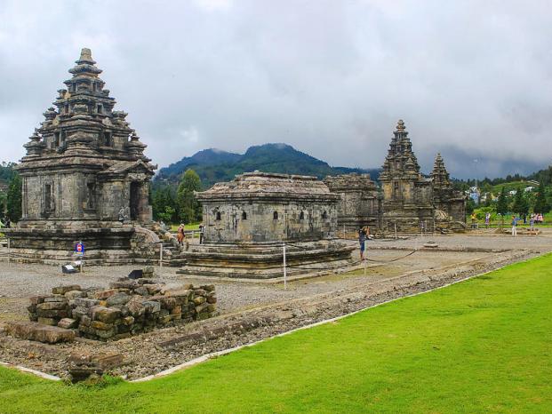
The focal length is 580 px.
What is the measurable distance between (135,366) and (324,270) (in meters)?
13.3

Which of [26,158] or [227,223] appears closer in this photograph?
[227,223]

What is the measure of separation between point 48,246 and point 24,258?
1264 mm

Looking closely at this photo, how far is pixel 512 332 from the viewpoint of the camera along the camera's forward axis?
9166 mm

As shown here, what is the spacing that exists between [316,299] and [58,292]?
547cm

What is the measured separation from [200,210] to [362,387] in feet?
218

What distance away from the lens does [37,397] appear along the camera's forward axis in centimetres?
655

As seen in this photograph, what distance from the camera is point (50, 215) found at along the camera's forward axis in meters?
27.6

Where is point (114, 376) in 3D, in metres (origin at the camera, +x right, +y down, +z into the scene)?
(-2.04, 2.14, 7.30)

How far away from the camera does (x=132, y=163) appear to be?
27959 millimetres

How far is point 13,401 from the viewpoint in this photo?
6.45 metres

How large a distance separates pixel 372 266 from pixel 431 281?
6.22m

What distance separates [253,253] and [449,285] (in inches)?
266

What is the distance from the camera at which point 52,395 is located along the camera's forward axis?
6.58 m

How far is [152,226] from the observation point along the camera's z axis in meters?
28.3

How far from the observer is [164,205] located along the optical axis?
66213 mm

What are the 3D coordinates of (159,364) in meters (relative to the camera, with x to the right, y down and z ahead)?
(-1.60, 2.17, 7.94)

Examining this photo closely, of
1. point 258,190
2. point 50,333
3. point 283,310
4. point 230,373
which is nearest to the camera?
point 230,373

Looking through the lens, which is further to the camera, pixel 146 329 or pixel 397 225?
pixel 397 225

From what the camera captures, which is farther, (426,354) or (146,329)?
(146,329)

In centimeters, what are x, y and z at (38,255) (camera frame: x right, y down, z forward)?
(-1091, 223, 2653)

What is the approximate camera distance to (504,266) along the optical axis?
20701mm

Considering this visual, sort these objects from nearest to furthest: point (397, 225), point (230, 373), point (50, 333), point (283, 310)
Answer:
point (230, 373) → point (50, 333) → point (283, 310) → point (397, 225)
